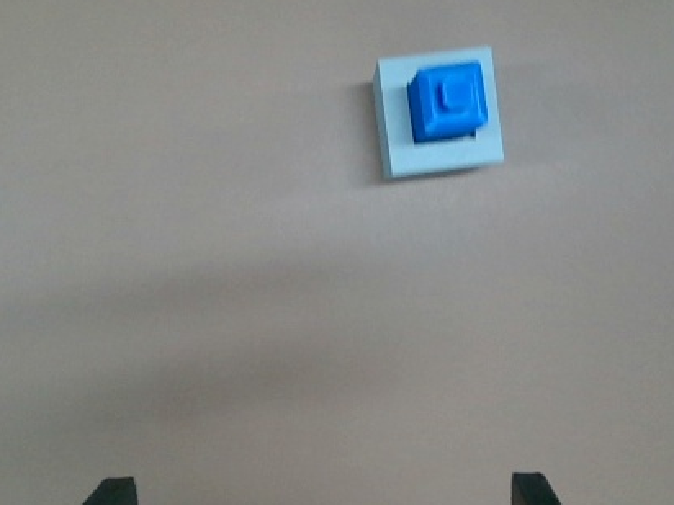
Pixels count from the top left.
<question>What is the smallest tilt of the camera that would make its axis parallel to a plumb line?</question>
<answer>3 deg</answer>
